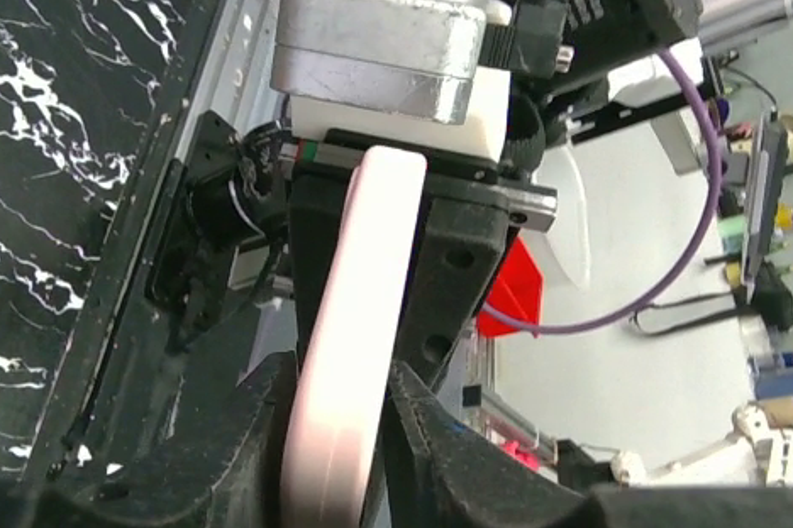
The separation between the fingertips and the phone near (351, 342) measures 41mm.
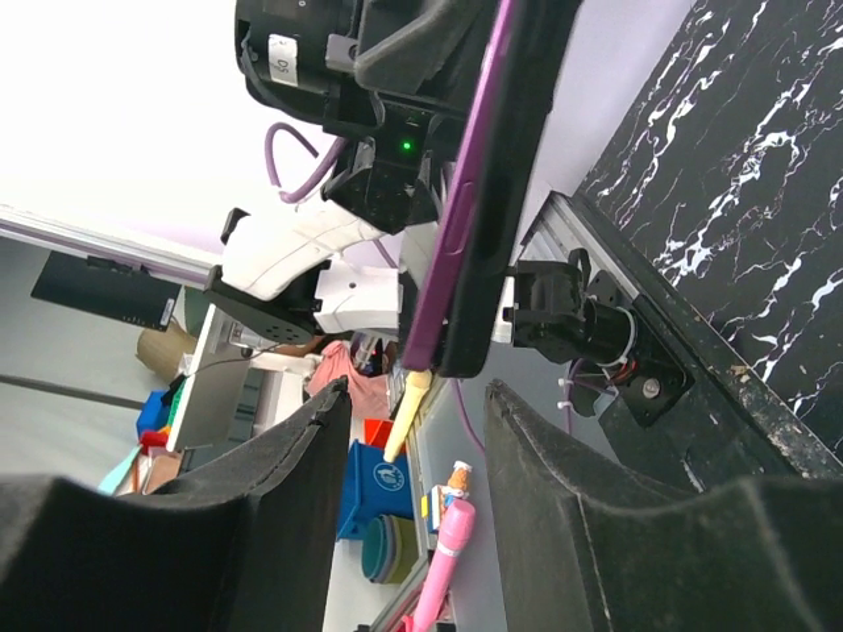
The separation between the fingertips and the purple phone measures 53mm.
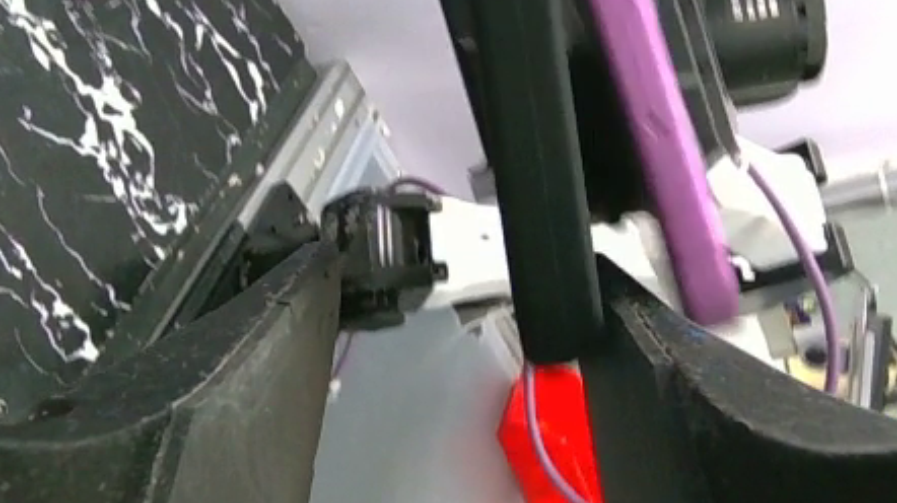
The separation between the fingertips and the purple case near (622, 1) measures 63mm.
